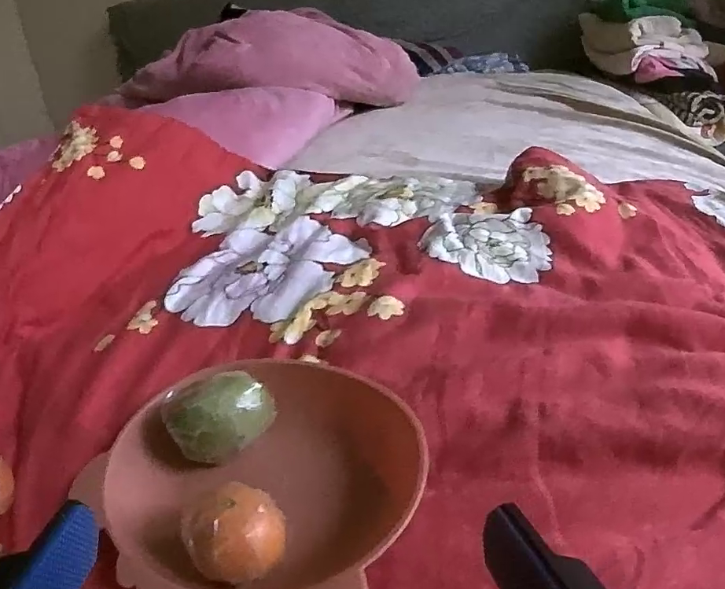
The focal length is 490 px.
Q: What depth does the camera see the point at (337,292) at? No need to be exact. Tell me briefly.
A: 32 centimeters from the camera.
Q: What depth does the camera see the point at (271,384) at? No need to be exact. Tell me briefly.
A: 25 centimeters from the camera.
Q: What depth does the camera see the point at (93,183) at? No need to be exact. Tell me briefly.
A: 41 centimeters from the camera.
Q: What depth does the camera see the point at (480,335) at? No need to be exact. Tell me briefly.
A: 27 centimeters from the camera.
Q: What depth does the camera see the point at (575,252) at? No need to be exact. Tell me briefly.
A: 34 centimeters from the camera.
